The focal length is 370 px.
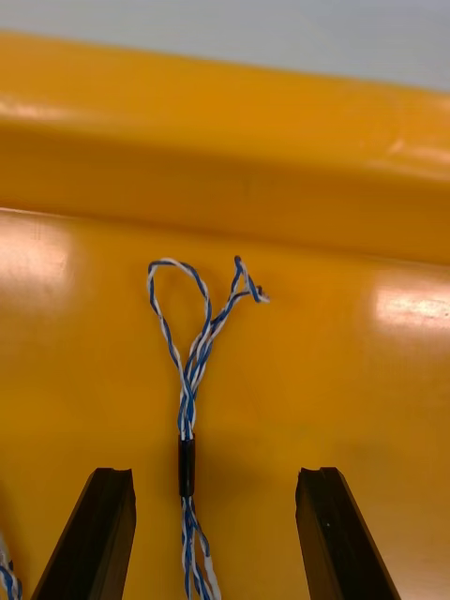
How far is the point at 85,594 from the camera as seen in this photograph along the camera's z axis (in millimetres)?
67

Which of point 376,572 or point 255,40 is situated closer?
point 376,572

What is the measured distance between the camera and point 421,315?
0.127m

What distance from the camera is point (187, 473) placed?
0.122 metres

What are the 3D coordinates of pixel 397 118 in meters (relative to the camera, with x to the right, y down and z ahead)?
(0.029, -0.030, 0.060)

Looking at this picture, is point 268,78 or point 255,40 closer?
point 268,78

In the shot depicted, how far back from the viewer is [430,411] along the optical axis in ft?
0.419

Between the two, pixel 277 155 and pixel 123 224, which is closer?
pixel 277 155

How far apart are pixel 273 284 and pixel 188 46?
0.087 m

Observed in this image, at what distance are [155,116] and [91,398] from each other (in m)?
0.097

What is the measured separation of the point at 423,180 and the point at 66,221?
10.6cm

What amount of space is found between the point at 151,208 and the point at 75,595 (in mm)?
87

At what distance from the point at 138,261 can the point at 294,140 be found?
77mm

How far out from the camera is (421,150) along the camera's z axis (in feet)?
0.199

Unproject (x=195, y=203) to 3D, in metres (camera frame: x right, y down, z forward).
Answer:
(-0.005, -0.024, 0.093)

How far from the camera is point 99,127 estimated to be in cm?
6.1

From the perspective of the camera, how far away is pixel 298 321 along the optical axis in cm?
12.6

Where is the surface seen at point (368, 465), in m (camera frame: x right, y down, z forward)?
(0.053, 0.058, 0.128)

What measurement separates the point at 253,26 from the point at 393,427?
14.7 cm

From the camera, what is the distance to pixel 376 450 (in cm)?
12.8

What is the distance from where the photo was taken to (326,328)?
12.6 centimetres
